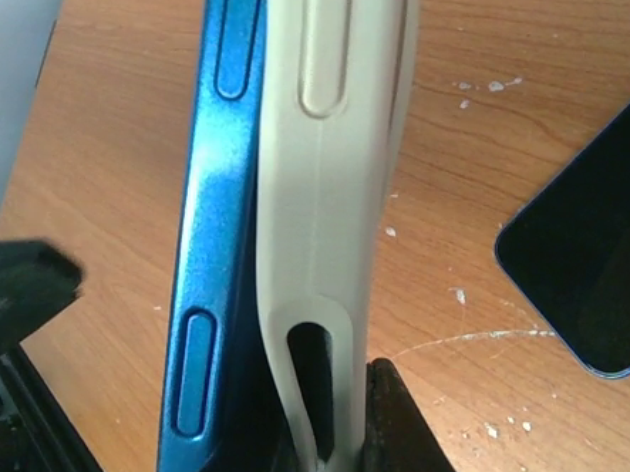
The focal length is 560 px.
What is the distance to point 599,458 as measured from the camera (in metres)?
0.21

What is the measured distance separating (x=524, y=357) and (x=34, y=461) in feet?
1.40

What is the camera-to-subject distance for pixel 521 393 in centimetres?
22.8

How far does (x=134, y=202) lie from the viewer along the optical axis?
44.4 cm

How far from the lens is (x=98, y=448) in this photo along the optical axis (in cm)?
43.9

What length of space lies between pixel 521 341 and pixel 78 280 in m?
0.18

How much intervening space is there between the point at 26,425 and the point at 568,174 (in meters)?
0.49

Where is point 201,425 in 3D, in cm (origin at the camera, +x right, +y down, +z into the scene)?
(-1.4, 2.3, 6.9)

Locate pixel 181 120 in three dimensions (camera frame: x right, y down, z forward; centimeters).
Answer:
(-10.0, -8.7, 41.2)

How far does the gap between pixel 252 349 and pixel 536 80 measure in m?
0.21

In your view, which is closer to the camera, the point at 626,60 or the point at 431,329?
the point at 626,60

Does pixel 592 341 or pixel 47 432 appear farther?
pixel 47 432

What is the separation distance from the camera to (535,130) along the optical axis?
0.23 meters

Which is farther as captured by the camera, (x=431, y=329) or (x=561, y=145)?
(x=431, y=329)

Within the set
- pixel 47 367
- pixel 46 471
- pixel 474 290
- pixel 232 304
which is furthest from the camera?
pixel 47 367

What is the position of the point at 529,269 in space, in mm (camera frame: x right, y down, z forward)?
(86, 13, 223)

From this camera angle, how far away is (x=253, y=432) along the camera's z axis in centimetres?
6.5

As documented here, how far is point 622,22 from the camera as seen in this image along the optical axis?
0.21 metres

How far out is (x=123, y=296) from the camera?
0.44 meters

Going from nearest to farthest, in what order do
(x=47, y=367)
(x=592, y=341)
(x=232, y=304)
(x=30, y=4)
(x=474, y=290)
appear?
(x=232, y=304)
(x=592, y=341)
(x=474, y=290)
(x=47, y=367)
(x=30, y=4)

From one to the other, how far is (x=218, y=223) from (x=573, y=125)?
0.20m

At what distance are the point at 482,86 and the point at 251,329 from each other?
218mm

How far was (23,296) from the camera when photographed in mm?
112
